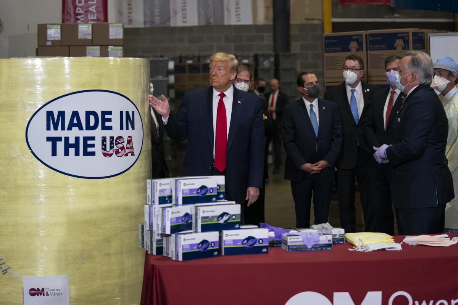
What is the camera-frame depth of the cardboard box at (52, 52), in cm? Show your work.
Edge pixels: (36, 51), (69, 51)
True size parallel to the image plane ≈ 39.9 cm
Size in pixels = 69 − 36 = 33 px
Focal length ≈ 560 px
Distance = focal length × true size / size in pixels = 560 × 39.9 / 33 = 677.1 cm
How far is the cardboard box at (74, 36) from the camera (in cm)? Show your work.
Edge pixels: (61, 34), (92, 34)
True size parallel to the image plane ≈ 37.3 cm
Size in pixels = 92 − 61 = 31 px
Distance = focal length × true size / size in pixels = 560 × 37.3 / 31 = 673.8 cm
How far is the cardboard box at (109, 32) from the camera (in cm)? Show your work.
Edge pixels: (91, 34), (123, 34)
True size parallel to the image plane ≈ 38.3 cm
Size in pixels = 123 − 91 = 32 px
Distance = focal length × true size / size in pixels = 560 × 38.3 / 32 = 670.2 cm
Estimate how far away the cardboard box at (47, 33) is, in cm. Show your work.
Edge pixels: (37, 35), (61, 35)
True size parallel to the image plane ≈ 28.9 cm
Size in pixels = 61 − 37 = 24 px
Distance = focal length × true size / size in pixels = 560 × 28.9 / 24 = 674.3 cm
